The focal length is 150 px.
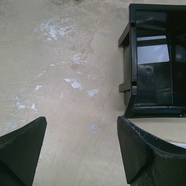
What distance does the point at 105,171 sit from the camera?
28.7 cm

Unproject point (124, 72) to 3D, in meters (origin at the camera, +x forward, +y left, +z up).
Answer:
(0.289, -0.060, 0.039)

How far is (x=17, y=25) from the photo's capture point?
11.62 inches

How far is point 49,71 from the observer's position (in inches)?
11.53

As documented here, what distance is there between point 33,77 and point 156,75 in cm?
24.3

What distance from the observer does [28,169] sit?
100 millimetres

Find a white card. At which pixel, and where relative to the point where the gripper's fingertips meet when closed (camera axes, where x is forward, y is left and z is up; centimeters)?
[153,52], offset (15.6, -13.3, 10.7)

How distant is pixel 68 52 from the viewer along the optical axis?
29.8 centimetres

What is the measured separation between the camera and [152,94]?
0.302m

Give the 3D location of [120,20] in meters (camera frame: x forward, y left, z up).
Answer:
(0.310, -0.055, 0.150)

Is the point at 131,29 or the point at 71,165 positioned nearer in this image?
the point at 131,29

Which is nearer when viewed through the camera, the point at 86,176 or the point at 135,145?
the point at 135,145

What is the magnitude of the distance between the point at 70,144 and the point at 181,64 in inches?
10.06

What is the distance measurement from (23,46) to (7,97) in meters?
0.105

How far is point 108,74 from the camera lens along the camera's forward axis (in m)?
0.300

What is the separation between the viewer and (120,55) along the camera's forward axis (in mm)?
304

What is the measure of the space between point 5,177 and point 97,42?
0.910 ft

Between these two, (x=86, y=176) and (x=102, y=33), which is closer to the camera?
(x=86, y=176)
